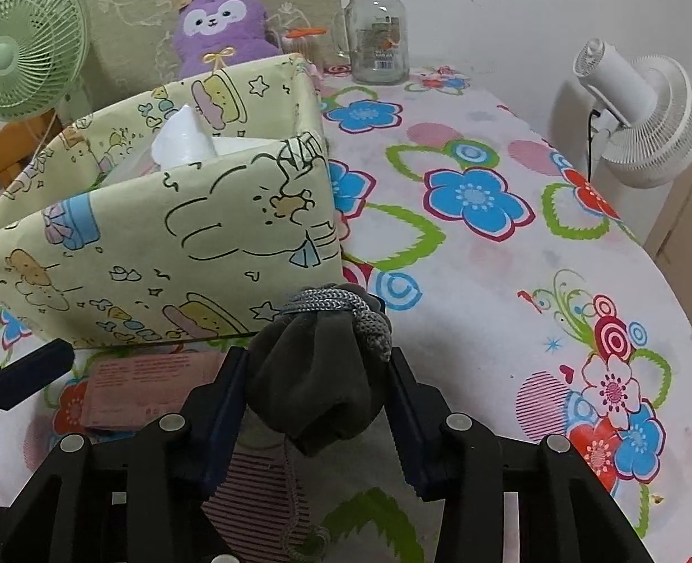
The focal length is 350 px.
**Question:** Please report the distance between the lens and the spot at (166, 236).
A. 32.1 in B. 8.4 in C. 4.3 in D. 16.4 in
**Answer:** C

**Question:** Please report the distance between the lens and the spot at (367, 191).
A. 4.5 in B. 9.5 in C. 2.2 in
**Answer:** B

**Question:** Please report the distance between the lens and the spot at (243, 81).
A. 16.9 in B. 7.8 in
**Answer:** B

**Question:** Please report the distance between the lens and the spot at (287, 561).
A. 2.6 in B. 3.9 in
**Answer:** B

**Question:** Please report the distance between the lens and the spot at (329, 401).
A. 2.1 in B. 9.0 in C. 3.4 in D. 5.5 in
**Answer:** C

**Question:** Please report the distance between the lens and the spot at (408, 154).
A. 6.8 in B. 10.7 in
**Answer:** B

